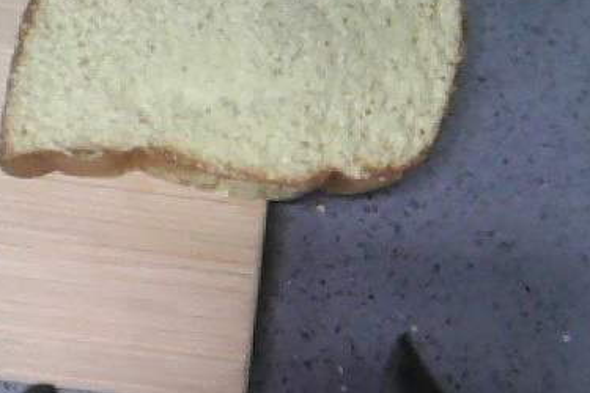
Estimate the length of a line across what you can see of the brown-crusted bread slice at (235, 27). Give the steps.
Real size: about 13.9 cm
Opposite edges: (27, 8), (460, 48)
Apparent size = sqrt((460 - 27)^2 + (48 - 8)^2) = 435 px
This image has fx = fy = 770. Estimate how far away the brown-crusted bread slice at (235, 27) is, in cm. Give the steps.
Depth = focal length * real size / apparent size = 770 * 13.9 / 435 = 24.6 cm
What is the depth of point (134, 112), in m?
0.239
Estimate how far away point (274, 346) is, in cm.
25.8
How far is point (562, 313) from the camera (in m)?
0.263
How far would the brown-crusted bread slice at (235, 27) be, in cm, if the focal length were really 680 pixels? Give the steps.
Depth = focal length * real size / apparent size = 680 * 13.9 / 435 = 21.7 cm
